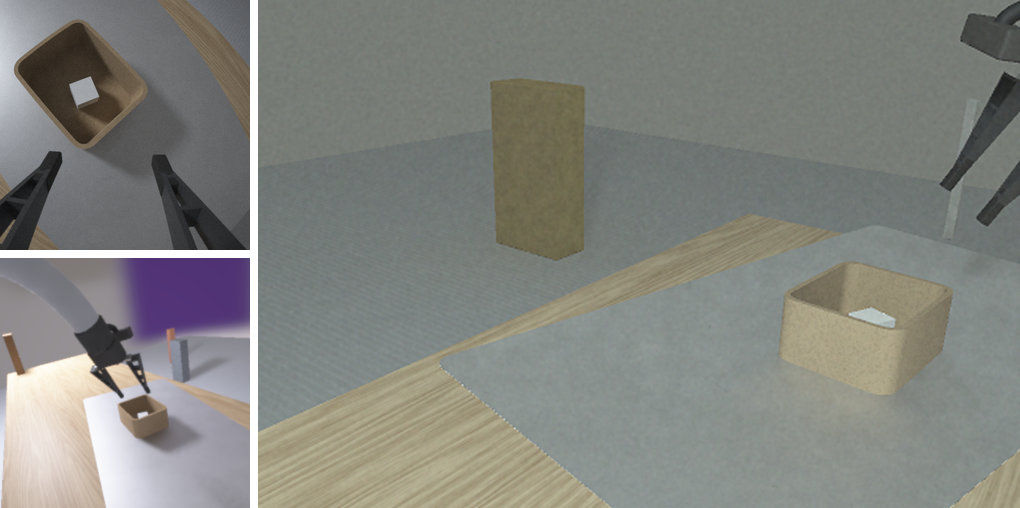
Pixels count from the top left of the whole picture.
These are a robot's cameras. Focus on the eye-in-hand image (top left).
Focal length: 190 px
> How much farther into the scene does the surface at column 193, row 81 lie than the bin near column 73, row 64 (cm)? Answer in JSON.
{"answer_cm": 4.7}
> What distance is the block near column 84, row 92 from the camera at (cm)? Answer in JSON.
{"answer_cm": 22.8}
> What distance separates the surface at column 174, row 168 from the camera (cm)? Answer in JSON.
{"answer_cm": 28.0}
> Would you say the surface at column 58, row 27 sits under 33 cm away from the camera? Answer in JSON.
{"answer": true}
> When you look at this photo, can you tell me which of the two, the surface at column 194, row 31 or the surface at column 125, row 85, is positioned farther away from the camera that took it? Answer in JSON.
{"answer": "surface at column 194, row 31"}
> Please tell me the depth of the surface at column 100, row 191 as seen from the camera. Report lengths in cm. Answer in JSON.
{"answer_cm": 25.2}
